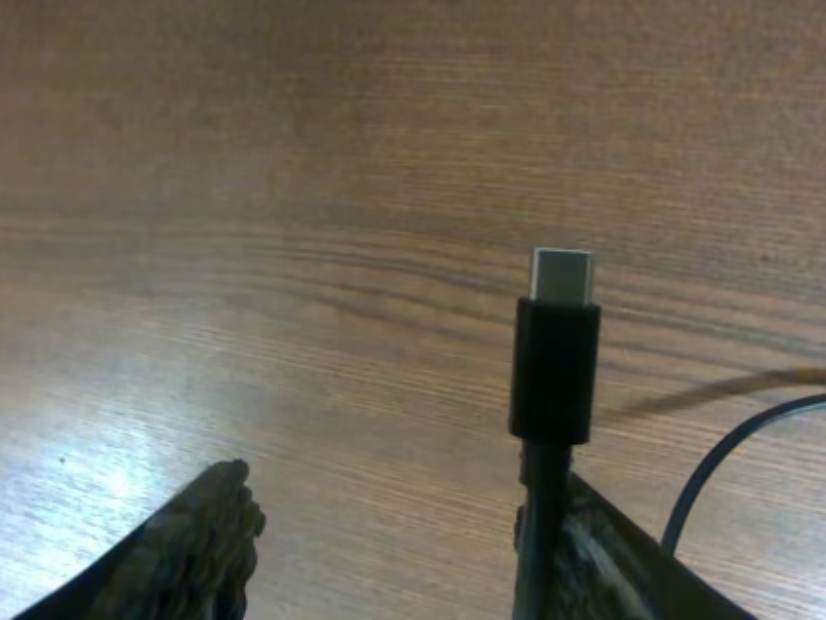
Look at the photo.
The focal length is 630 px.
### The charger at (556, 363): how do the jaws need to move on all three axes to get there?
a: right 2.2 cm, then up 2.2 cm, then forward 0.3 cm
b: right 2.2 cm, then down 2.2 cm, then forward 0.3 cm
c: left 2.2 cm, then down 2.2 cm, then forward 0.3 cm
d: left 2.2 cm, then up 2.2 cm, then forward 0.3 cm
a

